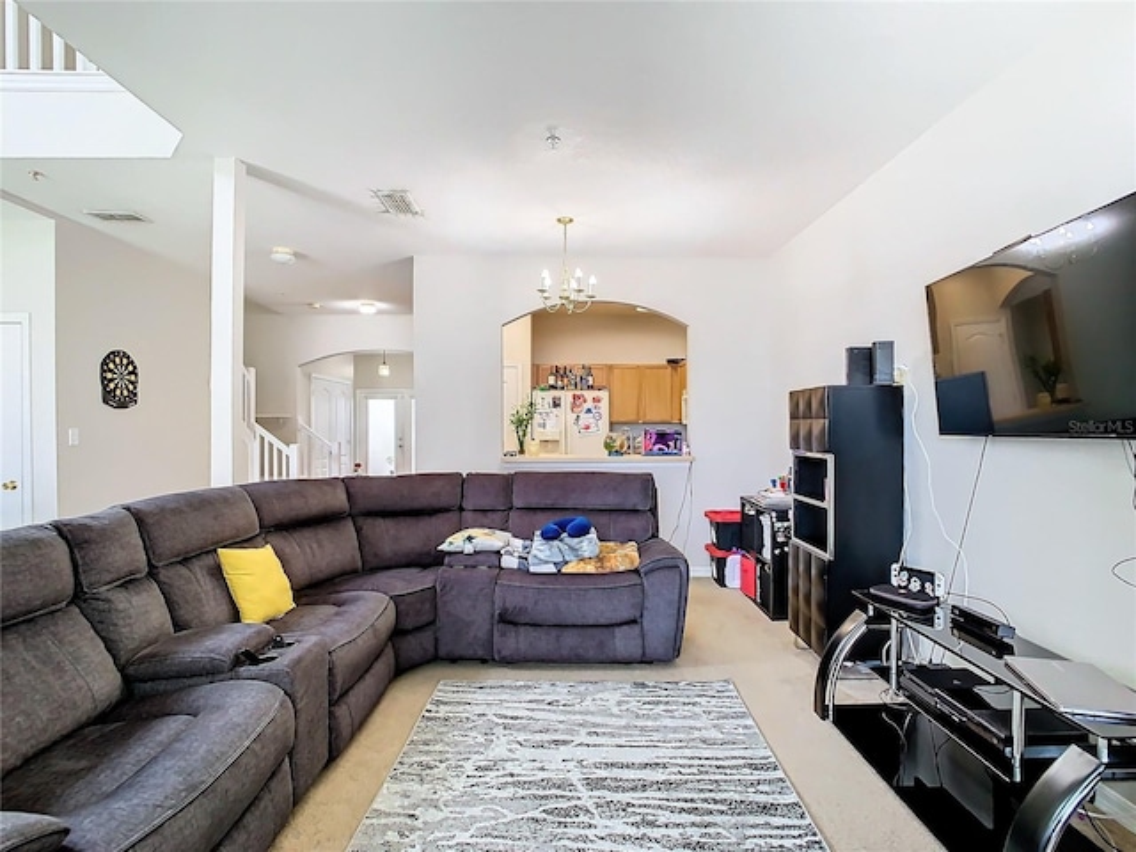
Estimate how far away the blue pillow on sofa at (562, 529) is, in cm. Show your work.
Edge pixels: (539, 532), (593, 526)
Actual size ≈ 32.9 cm
Apparent size = √((593 − 539)² + (532 − 526)²) = 54 px
Focal length ≈ 620 px
Depth = focal length × actual size / apparent size = 620 × 32.9 / 54 = 377.7 cm
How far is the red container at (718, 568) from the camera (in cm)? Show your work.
Edge pixels: (707, 542), (726, 587)
Actual size ≈ 41.3 cm
Apparent size = √((726 − 707)² + (587 − 542)²) = 49 px
Depth = focal length × actual size / apparent size = 620 × 41.3 / 49 = 522.6 cm
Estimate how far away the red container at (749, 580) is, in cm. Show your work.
Edge pixels: (748, 554), (748, 597)
Actual size ≈ 34.2 cm
Apparent size = 597 − 554 = 43 px
Depth = focal length × actual size / apparent size = 620 × 34.2 / 43 = 493.1 cm
